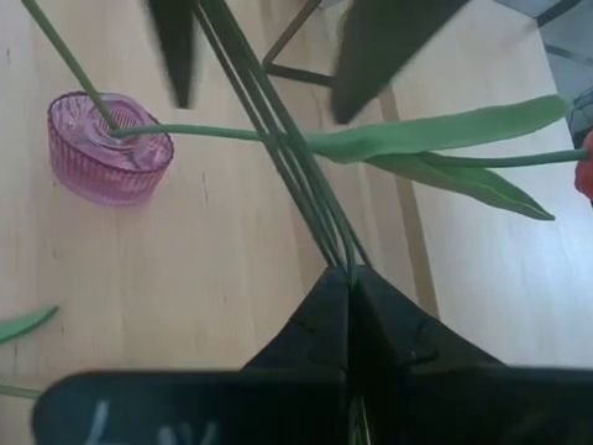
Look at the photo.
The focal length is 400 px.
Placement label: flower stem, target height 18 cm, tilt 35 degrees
How far is the pink vase at (109, 148) from me, looking through this camera?
about 8.5 inches

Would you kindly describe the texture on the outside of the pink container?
It has fine ridges running up and down its sides.

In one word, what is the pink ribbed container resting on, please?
Table

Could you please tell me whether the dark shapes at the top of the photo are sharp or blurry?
The dark shapes at the top of the photo are blurry.

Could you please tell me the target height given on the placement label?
18 cm

